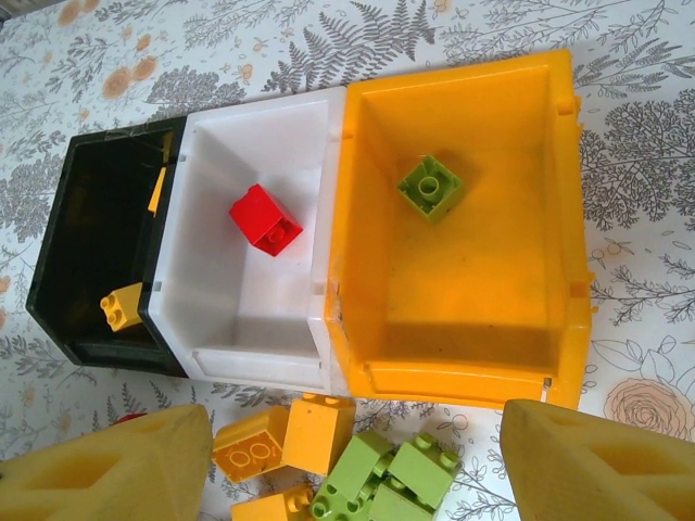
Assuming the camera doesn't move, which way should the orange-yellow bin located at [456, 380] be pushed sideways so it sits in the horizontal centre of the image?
left

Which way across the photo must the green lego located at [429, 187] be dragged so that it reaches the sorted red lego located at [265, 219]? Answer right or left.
left

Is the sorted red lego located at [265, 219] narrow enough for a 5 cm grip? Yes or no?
yes

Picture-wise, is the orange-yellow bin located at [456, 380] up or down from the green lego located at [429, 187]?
down

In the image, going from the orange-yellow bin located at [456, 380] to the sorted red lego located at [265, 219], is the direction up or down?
up

